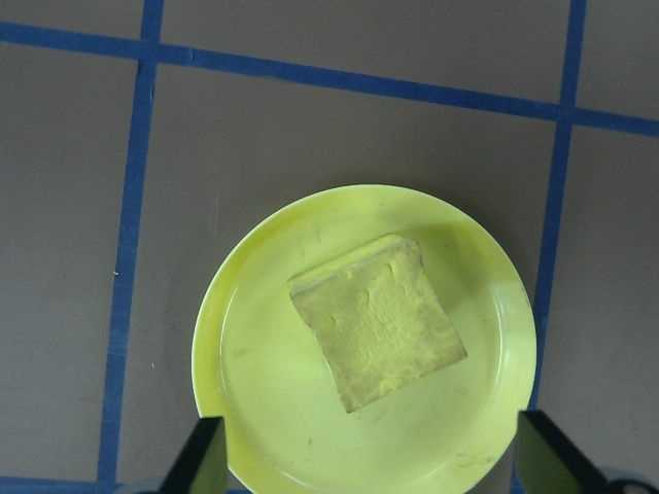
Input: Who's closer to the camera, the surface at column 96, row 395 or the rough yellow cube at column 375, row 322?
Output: the rough yellow cube at column 375, row 322
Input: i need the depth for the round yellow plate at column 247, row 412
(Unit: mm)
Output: 260 millimetres
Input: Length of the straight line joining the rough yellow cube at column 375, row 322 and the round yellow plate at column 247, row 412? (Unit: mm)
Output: 101 millimetres
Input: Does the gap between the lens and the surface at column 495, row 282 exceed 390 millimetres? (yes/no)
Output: no
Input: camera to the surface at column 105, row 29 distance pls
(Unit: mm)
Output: 246 millimetres
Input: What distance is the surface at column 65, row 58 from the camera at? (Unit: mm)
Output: 244 millimetres
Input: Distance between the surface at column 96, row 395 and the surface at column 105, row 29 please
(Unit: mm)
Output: 193 millimetres
